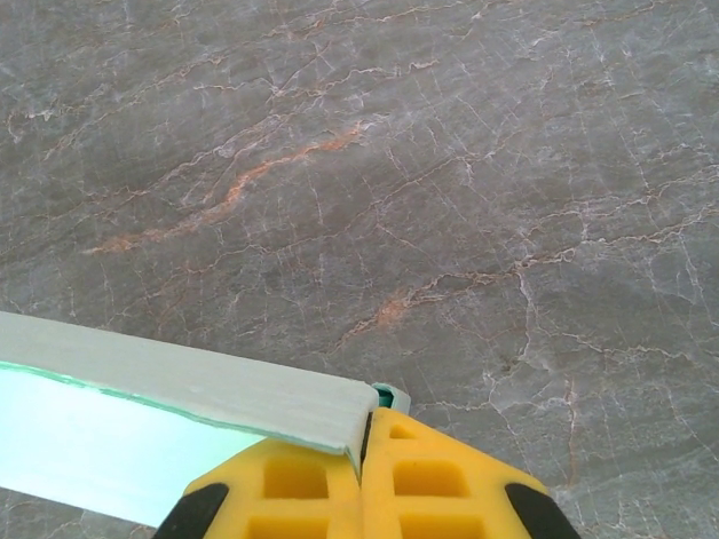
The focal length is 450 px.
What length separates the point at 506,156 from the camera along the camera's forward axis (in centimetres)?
22.4

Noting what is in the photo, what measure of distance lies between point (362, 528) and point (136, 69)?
0.330m

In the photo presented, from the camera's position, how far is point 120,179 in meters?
0.272

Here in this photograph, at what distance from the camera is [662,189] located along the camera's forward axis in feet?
0.665

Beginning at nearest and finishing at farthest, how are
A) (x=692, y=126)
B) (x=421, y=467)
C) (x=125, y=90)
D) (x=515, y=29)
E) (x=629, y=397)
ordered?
(x=421, y=467)
(x=629, y=397)
(x=692, y=126)
(x=515, y=29)
(x=125, y=90)

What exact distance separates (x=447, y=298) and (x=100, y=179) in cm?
22.4

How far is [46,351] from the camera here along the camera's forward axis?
0.102m

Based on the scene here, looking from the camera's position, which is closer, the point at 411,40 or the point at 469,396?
the point at 469,396

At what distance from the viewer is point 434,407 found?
196 mm

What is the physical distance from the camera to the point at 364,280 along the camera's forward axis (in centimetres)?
22.0

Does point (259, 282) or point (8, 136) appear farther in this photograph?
point (8, 136)

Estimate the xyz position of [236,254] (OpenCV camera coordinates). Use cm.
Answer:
(-6.6, -0.8, 24.0)

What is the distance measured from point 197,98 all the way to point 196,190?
2.56 inches

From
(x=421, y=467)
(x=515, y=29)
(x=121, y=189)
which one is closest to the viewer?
(x=421, y=467)

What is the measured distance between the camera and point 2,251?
0.905 ft

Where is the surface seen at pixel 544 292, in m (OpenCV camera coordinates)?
(0.083, 0.010, 0.201)

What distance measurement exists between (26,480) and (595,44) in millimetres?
295

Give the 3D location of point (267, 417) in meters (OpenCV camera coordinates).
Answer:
(-0.016, 0.026, 0.080)

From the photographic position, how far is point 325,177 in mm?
242

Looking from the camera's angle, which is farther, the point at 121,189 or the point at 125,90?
the point at 125,90

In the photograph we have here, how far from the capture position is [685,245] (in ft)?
0.635

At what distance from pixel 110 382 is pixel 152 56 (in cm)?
27.8

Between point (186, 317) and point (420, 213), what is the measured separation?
133mm
